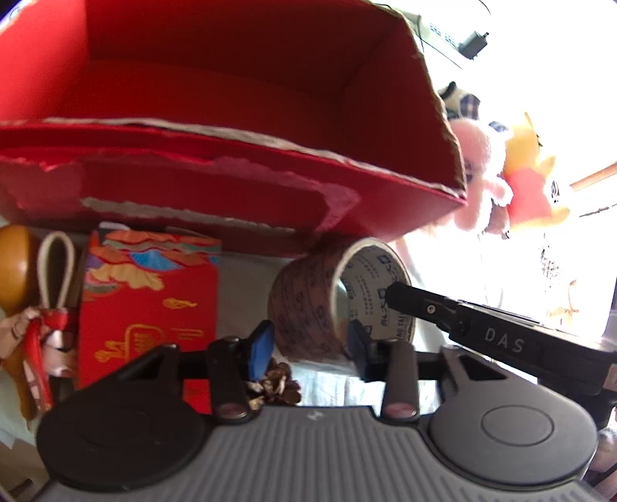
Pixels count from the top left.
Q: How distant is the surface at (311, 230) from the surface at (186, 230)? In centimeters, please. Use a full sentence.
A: Measured in 3D, the distance from the surface at (186, 230) to the surface at (311, 230) is 7.1 centimeters.
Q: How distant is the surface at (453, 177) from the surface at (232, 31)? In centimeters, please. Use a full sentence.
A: Measured in 3D, the distance from the surface at (232, 31) to the surface at (453, 177) is 22.4 centimeters.
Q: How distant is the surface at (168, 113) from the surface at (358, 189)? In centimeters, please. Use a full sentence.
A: Measured in 3D, the distance from the surface at (358, 189) to the surface at (168, 113) is 19.9 centimeters.
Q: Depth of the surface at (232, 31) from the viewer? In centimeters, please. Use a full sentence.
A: In camera coordinates, the surface at (232, 31) has a depth of 18.9 centimeters.
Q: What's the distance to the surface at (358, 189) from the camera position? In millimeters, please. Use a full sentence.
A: The surface at (358, 189) sits 114 millimeters from the camera.
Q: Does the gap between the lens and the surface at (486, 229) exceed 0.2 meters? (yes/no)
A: Yes.
